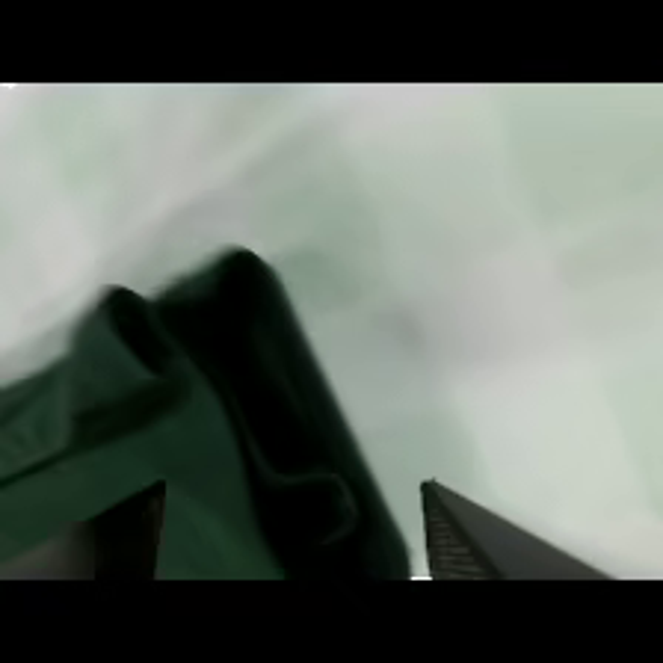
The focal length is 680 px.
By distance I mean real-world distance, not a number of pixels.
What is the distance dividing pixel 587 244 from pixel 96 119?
6.58 inches

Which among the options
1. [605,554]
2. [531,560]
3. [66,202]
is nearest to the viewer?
[531,560]

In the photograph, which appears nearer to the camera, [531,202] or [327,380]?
[531,202]

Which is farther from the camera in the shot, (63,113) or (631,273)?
(63,113)

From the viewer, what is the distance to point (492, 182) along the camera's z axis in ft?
0.536

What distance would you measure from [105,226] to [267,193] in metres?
0.082

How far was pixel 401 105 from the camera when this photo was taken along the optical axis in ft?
0.553

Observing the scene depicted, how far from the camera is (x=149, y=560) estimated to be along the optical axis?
0.588 ft

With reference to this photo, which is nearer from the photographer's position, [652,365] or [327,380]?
[652,365]

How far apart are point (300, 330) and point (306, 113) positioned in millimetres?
67

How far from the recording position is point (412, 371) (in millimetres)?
202

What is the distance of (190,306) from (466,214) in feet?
0.329

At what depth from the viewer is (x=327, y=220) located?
196 millimetres

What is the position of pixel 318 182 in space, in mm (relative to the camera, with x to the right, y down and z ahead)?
(9, -53, 193)

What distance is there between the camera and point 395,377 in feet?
0.679

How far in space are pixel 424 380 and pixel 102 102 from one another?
5.62 inches

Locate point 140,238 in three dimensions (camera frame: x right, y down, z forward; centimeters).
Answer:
(-5.4, -4.8, 24.8)

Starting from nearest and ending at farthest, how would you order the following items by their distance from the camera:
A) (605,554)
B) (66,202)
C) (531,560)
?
(531,560), (605,554), (66,202)

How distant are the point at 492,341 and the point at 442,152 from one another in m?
0.051

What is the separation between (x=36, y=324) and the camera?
320 millimetres

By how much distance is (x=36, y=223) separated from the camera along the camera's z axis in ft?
0.930

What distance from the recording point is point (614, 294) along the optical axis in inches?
6.25

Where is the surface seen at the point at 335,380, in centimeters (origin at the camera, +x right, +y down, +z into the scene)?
(1.6, 0.4, 22.2)
